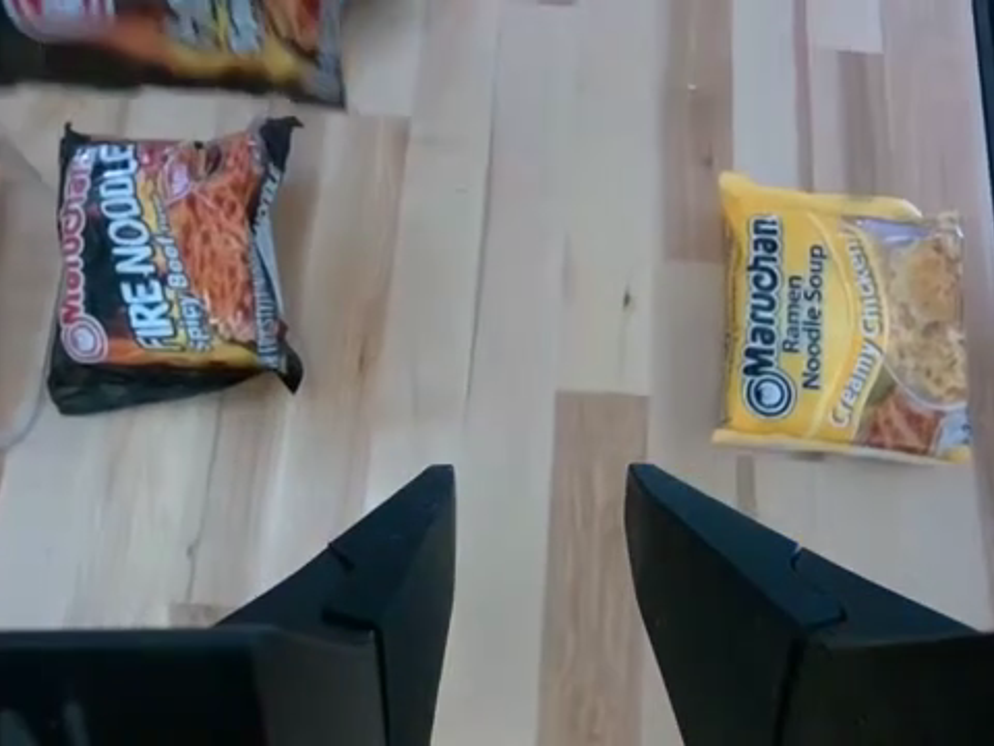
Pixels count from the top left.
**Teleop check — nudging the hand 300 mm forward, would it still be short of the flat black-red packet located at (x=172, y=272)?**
no

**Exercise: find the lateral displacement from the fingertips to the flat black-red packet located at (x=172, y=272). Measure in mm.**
left by 149

